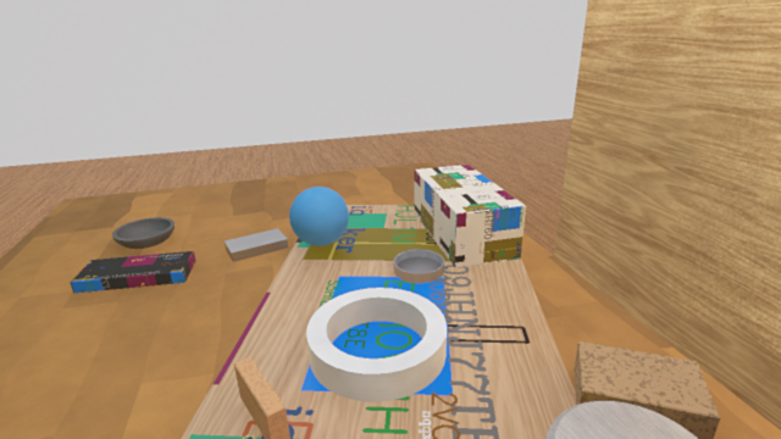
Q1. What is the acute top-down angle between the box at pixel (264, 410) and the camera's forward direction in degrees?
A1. 36°.

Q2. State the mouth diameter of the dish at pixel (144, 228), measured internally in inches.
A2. 2 inches.

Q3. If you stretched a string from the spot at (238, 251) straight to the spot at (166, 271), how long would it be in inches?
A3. 3 inches.

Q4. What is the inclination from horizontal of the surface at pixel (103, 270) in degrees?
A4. 0°.

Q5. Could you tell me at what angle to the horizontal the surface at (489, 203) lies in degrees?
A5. 1°.

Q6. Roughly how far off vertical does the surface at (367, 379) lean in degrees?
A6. 2°.

